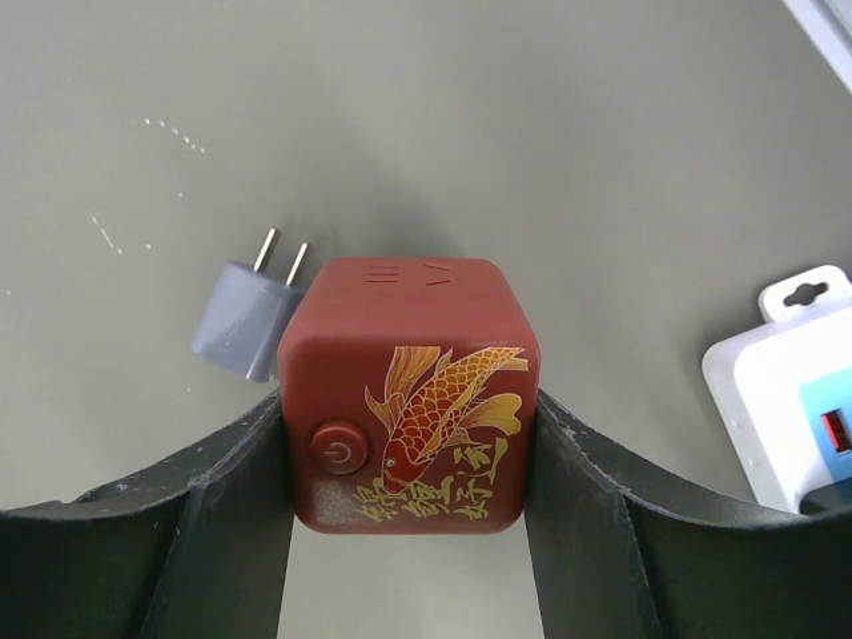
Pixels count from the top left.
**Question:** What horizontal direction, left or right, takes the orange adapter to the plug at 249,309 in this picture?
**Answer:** left

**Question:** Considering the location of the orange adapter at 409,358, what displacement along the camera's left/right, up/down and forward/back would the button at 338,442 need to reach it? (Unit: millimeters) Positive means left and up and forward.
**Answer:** (-15, 18, -4)

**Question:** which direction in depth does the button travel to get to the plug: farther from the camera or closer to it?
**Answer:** farther

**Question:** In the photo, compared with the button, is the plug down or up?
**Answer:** up

